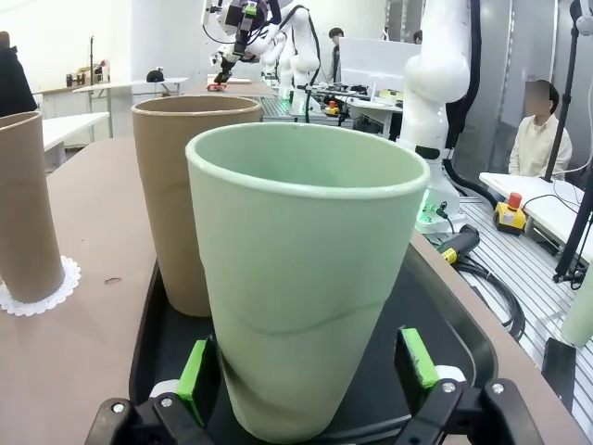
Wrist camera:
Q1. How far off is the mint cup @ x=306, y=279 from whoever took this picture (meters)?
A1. Roughly 0.095 m from the viewpoint.

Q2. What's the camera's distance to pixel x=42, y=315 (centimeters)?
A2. Roughly 22.2 cm.

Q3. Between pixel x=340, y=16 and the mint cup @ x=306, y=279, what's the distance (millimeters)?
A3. Best guess: 5486 mm.

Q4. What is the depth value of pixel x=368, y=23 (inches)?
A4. I'd estimate 181.4 in.

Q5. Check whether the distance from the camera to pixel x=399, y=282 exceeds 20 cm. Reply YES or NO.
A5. YES

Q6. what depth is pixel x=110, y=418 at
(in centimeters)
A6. 7.5 cm or so.

